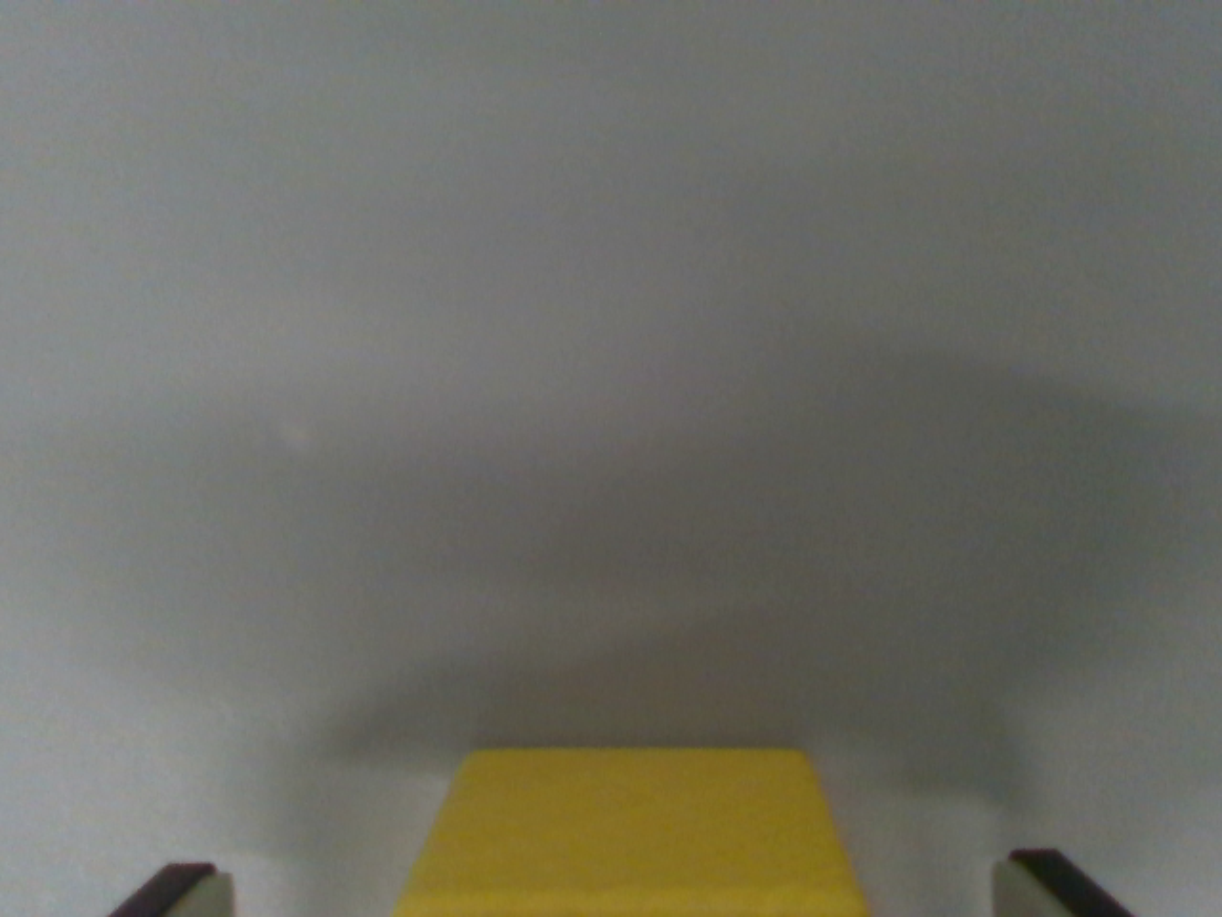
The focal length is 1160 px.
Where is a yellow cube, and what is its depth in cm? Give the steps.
Position in the image: (545, 831)
Endpoints: (430, 832), (835, 832)
Size in the image = 835 - 430 = 405 px
Actual size ≈ 4.4 cm
Depth = focal length * actual size / size in the image = 1160 * 4.4 / 405 = 12.6 cm
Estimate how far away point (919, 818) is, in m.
0.15
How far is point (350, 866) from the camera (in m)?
0.15
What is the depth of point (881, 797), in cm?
14.9
